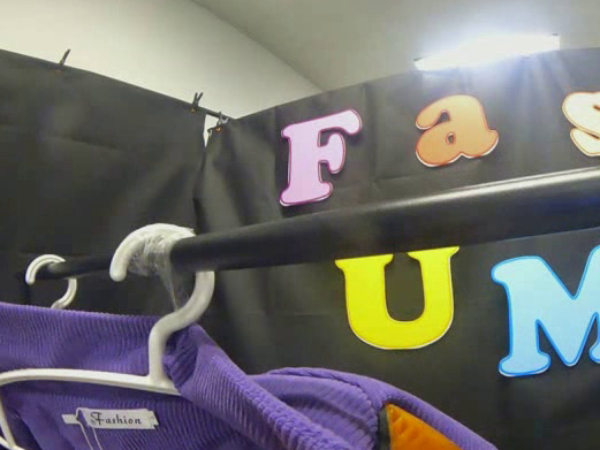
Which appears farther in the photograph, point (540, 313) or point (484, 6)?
point (484, 6)

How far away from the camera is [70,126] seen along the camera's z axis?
99.1 centimetres

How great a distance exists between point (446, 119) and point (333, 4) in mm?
1639

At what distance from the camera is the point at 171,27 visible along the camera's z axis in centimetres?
168.9

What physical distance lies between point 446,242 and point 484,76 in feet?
3.431

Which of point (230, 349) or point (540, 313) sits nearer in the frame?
point (540, 313)

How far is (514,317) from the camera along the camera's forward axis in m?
0.685

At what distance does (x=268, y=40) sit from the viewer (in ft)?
7.651

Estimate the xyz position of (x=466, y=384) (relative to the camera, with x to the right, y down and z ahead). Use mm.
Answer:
(362, 414, 699)

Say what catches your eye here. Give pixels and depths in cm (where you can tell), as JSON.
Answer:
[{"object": "garment", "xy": [114, 365]}, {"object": "rail", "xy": [552, 203], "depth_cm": 9.4}]

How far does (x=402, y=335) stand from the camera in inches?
32.47

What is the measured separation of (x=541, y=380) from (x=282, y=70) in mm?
2642

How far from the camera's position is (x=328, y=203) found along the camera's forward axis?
103.2cm

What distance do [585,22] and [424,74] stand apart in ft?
6.704

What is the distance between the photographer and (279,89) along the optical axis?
248.9 cm

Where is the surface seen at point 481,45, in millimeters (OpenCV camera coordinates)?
(1249, -1518, 2161)

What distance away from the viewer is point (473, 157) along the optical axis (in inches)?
33.59

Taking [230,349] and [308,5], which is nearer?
[230,349]
